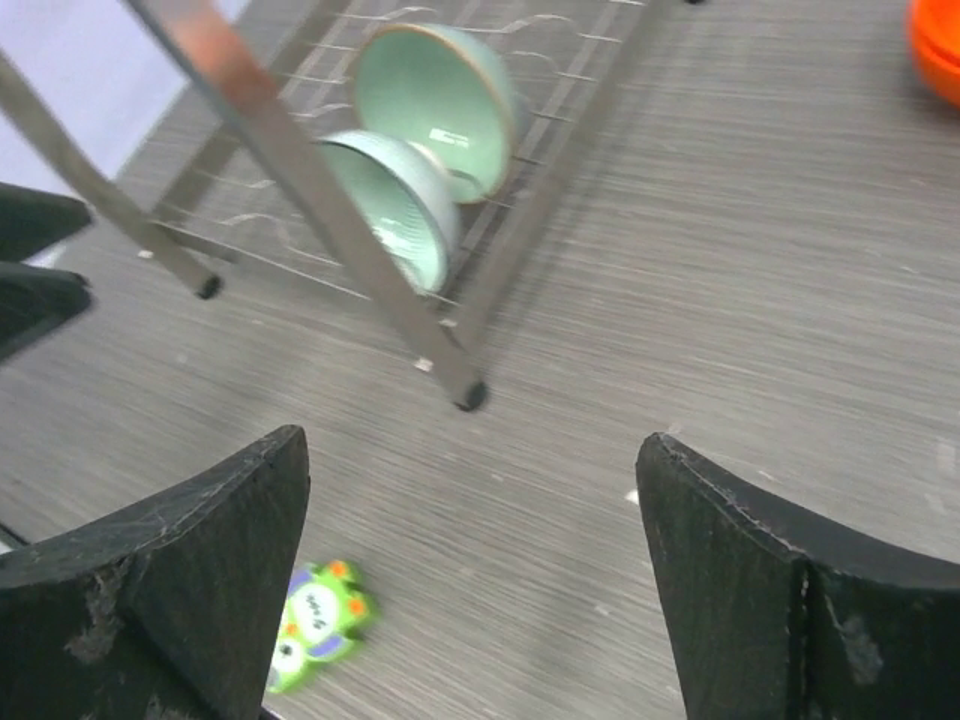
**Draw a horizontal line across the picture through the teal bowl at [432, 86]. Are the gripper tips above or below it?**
Below.

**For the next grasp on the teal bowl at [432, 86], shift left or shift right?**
Left.

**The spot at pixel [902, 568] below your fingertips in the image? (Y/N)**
Y.

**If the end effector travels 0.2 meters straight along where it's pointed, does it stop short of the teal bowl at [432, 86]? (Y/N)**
Y.

